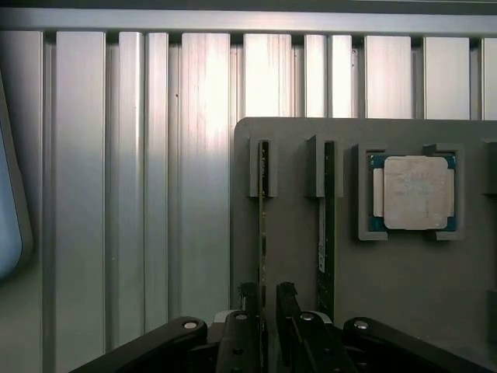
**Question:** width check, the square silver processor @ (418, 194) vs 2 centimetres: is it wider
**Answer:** Yes

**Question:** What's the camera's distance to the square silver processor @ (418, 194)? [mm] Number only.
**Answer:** 178

